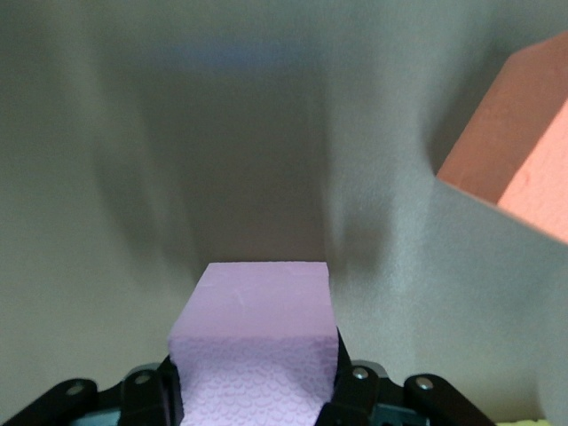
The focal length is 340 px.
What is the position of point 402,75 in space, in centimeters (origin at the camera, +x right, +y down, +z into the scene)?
(5.1, -6.1, 14.9)

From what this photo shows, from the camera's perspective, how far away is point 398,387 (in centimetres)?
11.4

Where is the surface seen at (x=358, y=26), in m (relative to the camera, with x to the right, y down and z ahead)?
(0.031, -0.081, 0.146)

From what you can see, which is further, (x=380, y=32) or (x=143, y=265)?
(x=143, y=265)

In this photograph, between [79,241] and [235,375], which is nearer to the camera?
[235,375]

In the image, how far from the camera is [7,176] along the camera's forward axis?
7.00 inches

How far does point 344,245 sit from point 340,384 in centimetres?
7.4

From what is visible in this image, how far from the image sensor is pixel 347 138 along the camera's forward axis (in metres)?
0.157

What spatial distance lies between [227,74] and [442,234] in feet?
0.411

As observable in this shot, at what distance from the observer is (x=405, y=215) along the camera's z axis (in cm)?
16.3

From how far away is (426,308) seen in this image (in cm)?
17.2

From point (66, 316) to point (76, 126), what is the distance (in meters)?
0.107

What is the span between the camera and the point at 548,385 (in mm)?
175

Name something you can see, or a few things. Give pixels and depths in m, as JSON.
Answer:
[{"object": "orange block", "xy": [515, 143], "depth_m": 0.106}, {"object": "pale purple block", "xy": [257, 343], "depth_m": 0.112}]

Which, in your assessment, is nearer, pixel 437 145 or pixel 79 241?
pixel 437 145

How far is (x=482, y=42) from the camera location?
143 millimetres

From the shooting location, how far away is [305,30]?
0.149 m
